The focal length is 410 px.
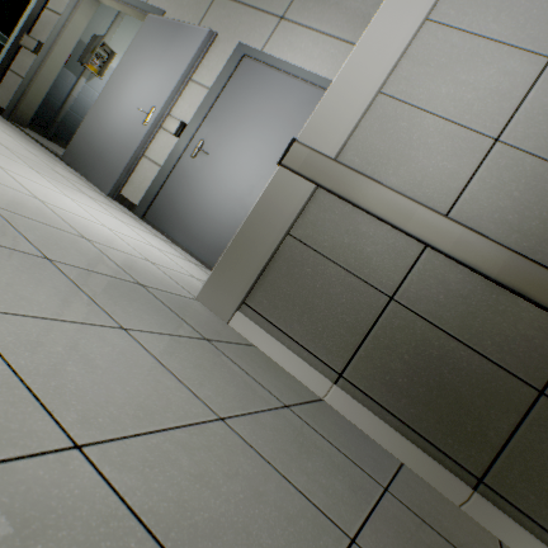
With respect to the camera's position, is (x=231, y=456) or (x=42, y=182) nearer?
(x=231, y=456)

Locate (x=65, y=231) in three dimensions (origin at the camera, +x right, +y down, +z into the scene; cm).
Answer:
(-108, -21, 228)

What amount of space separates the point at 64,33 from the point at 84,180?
2538 millimetres

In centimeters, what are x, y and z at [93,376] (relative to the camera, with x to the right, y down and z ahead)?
(-45, 26, 107)

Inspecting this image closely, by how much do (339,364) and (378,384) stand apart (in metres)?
0.23

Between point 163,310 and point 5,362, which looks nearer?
point 5,362

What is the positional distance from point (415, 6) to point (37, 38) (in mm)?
5889

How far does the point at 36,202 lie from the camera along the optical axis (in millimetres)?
2520

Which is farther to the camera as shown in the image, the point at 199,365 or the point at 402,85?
the point at 402,85

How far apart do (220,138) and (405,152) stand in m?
2.67

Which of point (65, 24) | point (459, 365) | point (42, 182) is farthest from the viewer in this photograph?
point (65, 24)

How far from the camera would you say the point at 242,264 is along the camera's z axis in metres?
2.48

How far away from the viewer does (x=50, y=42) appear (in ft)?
19.9

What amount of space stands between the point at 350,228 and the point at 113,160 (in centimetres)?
335

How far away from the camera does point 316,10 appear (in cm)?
433

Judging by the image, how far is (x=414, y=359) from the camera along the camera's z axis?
6.43 feet

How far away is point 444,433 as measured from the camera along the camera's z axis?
5.97 ft

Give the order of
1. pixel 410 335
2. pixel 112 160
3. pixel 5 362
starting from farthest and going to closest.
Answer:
pixel 112 160
pixel 410 335
pixel 5 362

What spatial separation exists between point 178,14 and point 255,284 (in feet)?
14.0

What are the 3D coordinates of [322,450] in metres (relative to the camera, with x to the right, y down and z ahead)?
(0.18, 0.65, 1.44)

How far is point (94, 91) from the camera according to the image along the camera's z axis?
294 inches

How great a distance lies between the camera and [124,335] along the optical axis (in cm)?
142

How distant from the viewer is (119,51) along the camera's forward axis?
743cm
